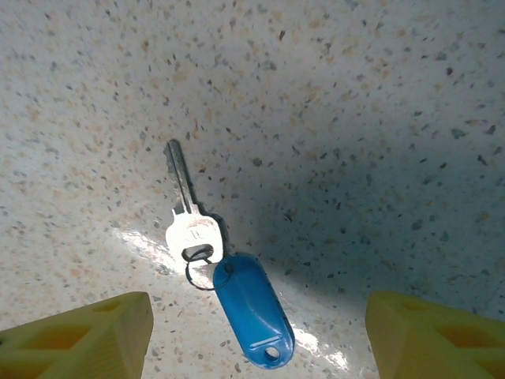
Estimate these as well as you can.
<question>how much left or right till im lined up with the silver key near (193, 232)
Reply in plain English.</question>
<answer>About 2.6 centimetres left.</answer>
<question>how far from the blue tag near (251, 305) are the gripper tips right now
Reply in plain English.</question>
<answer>The gap is 2.8 centimetres.</answer>
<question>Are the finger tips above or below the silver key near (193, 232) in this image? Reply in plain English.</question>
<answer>In the image, the finger tips are below the silver key near (193, 232).</answer>
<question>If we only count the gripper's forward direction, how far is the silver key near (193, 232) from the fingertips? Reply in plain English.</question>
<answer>Approximately 3.9 centimetres.</answer>
